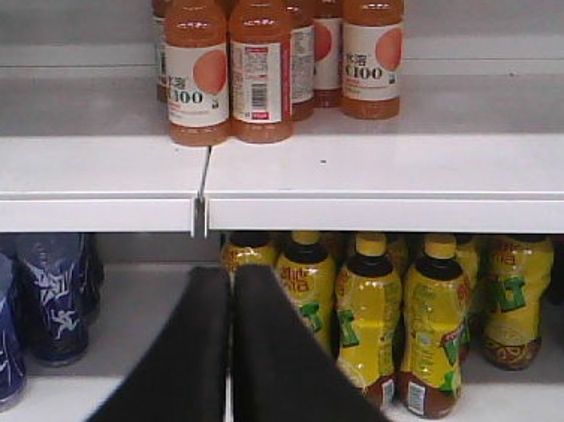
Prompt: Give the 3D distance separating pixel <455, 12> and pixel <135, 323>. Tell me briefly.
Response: Roughly 567 millimetres in a straight line.

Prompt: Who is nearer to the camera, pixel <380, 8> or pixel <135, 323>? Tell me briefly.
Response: Closer: pixel <380, 8>

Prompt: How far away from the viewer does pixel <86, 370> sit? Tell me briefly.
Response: Depth: 893 millimetres.

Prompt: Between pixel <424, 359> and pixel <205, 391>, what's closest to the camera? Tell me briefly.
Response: The closer one is pixel <205, 391>.

